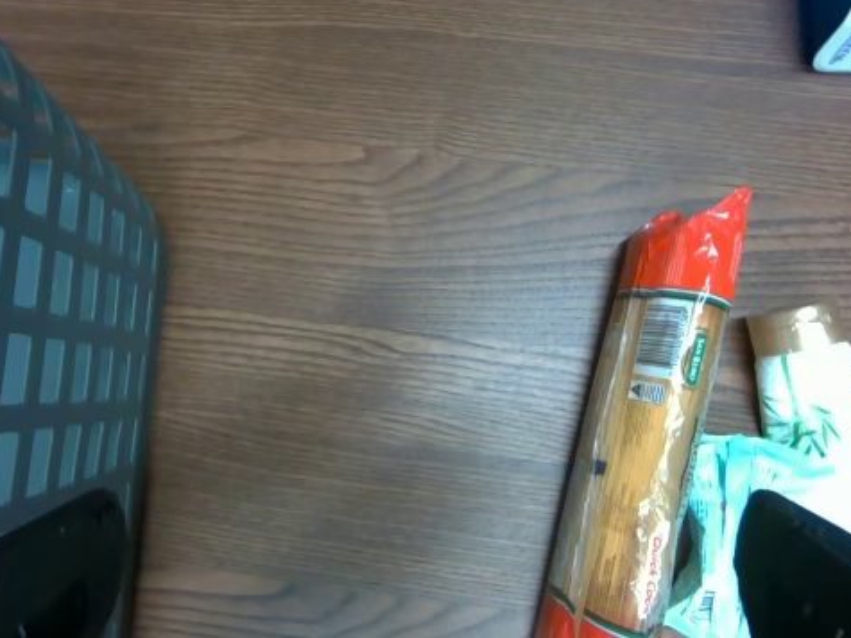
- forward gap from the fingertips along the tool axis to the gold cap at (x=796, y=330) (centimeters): 23.1
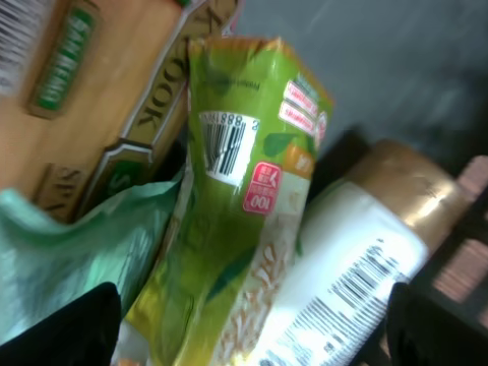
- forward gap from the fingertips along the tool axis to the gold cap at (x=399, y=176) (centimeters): 5.4
